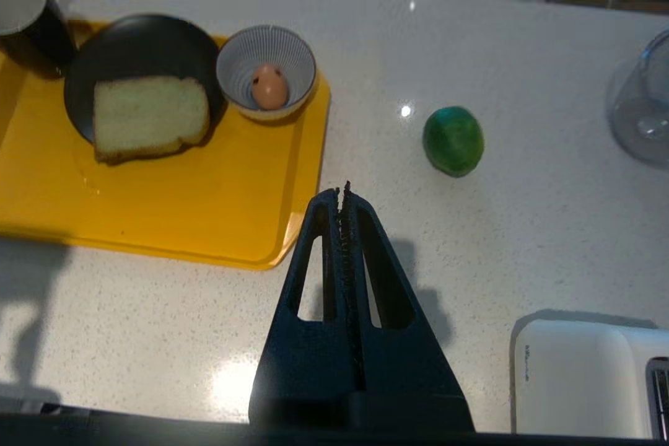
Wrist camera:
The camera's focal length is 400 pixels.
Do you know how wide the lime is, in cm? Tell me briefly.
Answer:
The width of the lime is 6.7 centimeters.
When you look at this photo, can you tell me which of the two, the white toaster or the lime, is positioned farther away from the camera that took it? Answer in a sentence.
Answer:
Of the white toaster and the lime, the one with the larger depth is the lime.
